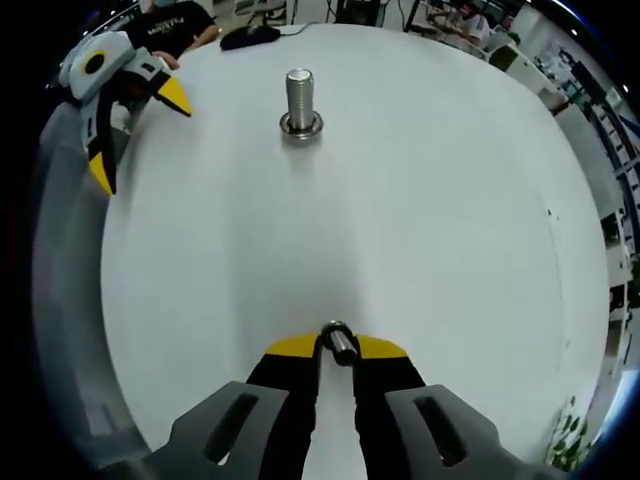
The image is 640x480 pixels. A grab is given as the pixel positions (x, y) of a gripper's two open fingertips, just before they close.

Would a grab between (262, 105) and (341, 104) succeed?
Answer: Yes

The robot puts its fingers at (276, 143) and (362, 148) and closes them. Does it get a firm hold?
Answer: No

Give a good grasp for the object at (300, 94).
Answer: [[274, 107], [328, 106]]

